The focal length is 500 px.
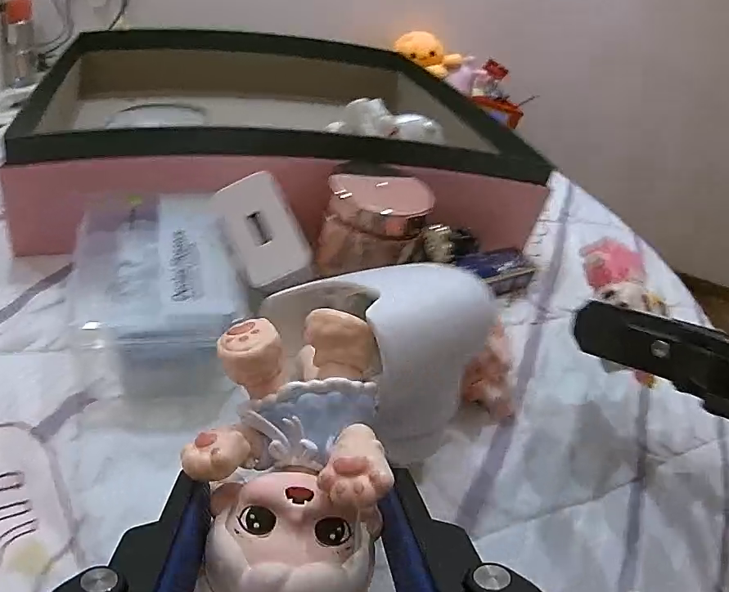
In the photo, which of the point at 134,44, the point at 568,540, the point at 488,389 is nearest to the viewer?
the point at 568,540

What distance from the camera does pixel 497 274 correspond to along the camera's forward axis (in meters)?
0.251

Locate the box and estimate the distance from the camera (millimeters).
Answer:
[220, 143], 201 millimeters

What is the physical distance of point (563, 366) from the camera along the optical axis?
0.226 metres

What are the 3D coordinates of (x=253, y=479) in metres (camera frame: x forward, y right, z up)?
(0.101, -0.023, -0.039)

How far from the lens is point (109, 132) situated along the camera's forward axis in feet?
0.588

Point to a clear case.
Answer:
(163,290)

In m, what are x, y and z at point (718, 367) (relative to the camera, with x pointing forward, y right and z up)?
(0.107, 0.094, -0.015)

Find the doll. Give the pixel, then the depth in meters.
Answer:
(294, 511), 0.096 meters

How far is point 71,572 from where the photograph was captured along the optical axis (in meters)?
0.101

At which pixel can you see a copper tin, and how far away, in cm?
(375,217), 19.8 cm

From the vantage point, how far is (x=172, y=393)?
0.156m

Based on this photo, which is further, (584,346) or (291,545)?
(584,346)

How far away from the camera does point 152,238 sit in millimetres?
173

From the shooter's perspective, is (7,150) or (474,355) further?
(7,150)

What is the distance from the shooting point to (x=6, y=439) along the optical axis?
123mm

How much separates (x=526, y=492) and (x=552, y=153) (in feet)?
5.588

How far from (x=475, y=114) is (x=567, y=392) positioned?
0.208 m

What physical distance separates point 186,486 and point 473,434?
0.114m

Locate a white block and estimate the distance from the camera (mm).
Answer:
(261, 229), 178 mm

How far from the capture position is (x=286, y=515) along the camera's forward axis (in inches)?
3.76

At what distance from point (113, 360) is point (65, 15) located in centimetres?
141.7
